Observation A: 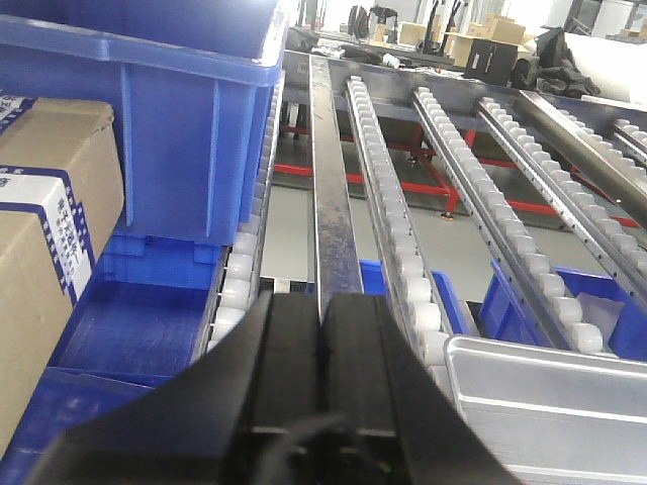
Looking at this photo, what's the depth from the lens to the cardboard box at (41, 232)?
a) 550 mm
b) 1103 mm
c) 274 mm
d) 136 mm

c)

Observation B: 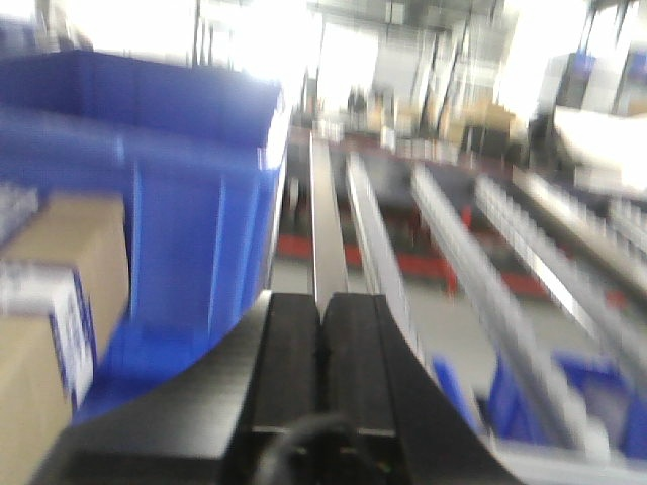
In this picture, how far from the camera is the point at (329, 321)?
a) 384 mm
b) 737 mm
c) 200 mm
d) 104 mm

d)

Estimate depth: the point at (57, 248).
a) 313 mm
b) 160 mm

a)

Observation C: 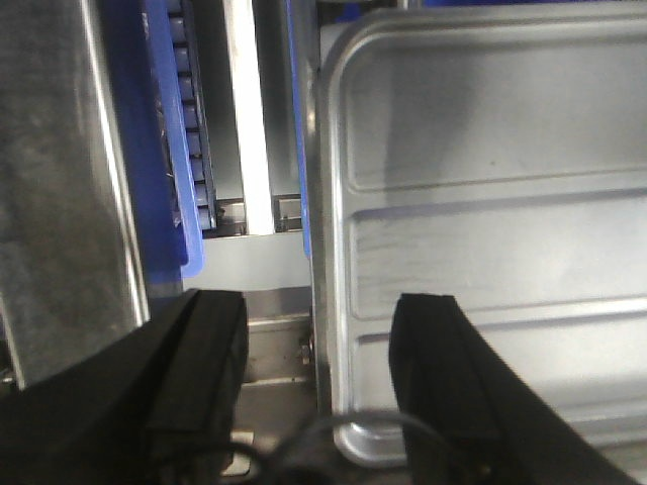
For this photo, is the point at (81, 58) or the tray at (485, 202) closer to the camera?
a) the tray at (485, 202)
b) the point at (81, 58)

b)

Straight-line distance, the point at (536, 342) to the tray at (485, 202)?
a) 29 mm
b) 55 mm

b)

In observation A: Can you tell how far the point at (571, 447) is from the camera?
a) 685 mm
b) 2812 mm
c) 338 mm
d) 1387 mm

c)

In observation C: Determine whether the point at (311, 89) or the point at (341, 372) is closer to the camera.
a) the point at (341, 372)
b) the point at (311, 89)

b)

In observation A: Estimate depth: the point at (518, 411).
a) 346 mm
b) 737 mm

a)

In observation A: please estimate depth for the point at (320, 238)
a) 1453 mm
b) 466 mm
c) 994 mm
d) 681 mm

b)

